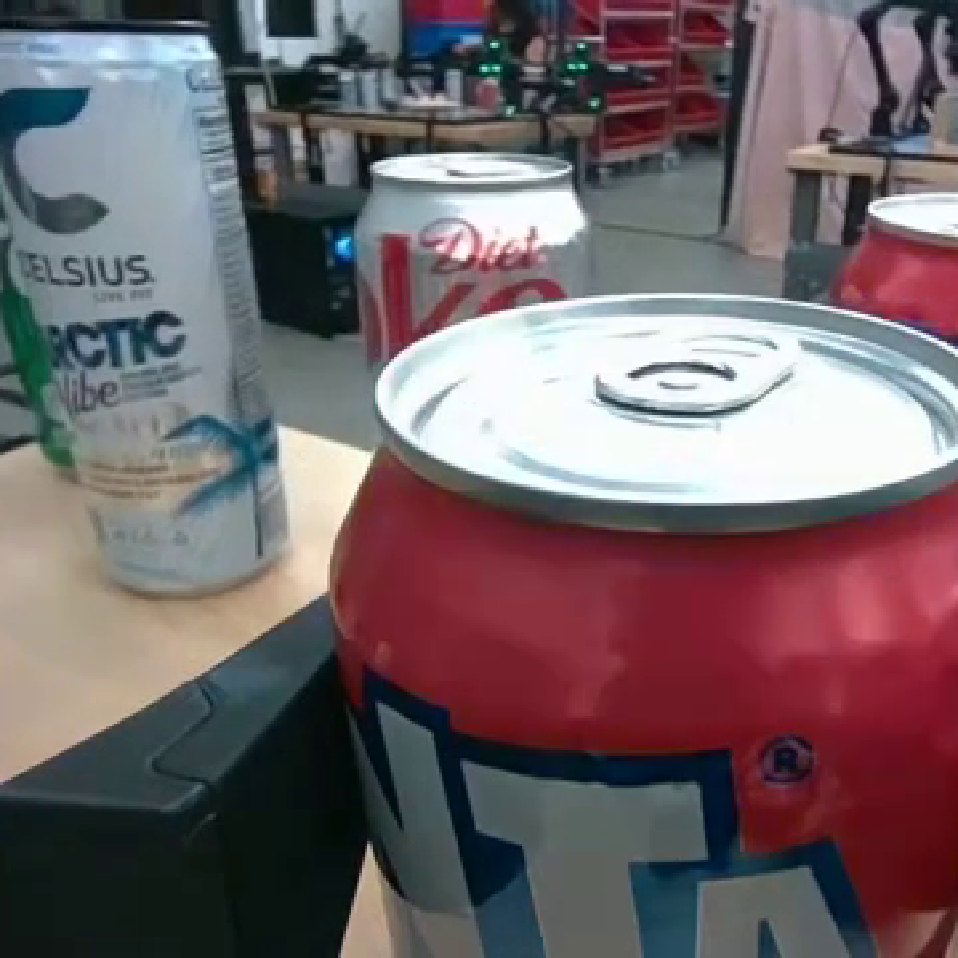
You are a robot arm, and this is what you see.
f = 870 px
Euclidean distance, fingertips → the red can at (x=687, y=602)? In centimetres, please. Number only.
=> 5.3
